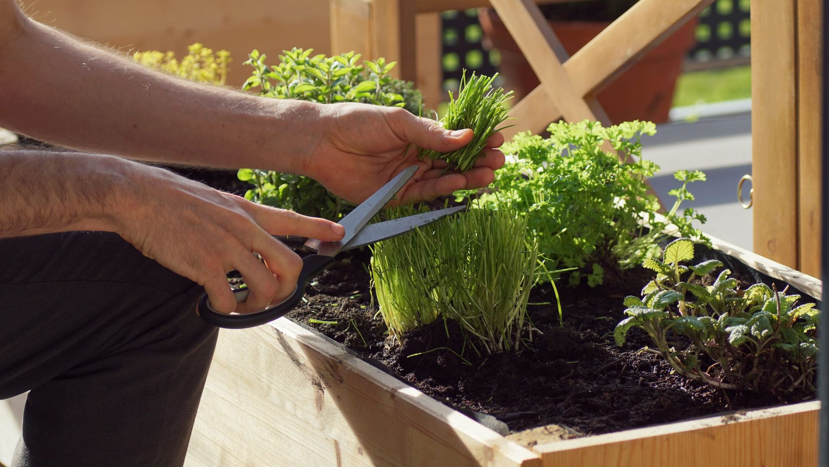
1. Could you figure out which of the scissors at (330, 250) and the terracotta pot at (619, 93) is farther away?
Looks like the terracotta pot.
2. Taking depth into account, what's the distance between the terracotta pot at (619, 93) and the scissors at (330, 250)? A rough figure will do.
Approximately 1.5 m.
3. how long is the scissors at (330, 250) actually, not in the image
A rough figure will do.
It measures roughly 0.2 m.
